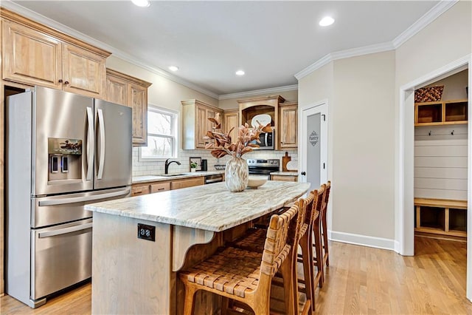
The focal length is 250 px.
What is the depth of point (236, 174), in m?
2.12
